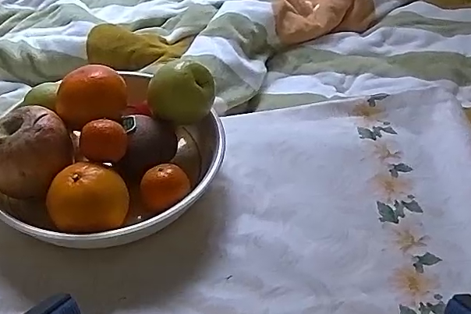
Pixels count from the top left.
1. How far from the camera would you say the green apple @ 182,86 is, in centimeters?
44.0
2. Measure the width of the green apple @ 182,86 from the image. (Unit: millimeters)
53
